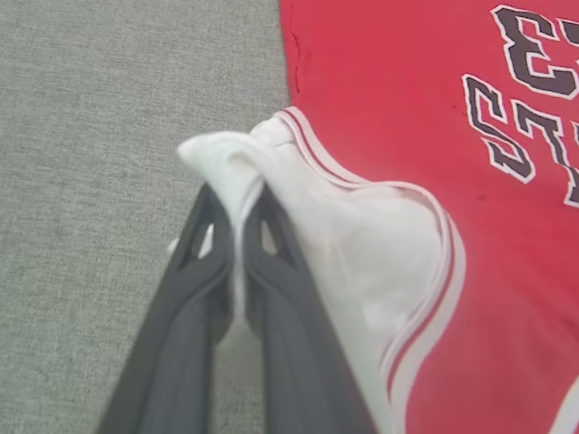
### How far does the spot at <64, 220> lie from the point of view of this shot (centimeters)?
around 18.6 cm

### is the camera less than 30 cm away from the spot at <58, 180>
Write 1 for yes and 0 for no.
1

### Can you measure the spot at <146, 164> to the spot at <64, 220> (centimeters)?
around 4.0 cm

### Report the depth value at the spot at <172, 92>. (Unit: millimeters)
around 225 mm

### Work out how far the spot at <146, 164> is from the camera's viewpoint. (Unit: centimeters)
around 20.5 cm

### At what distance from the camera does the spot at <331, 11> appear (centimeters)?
around 27.6 cm

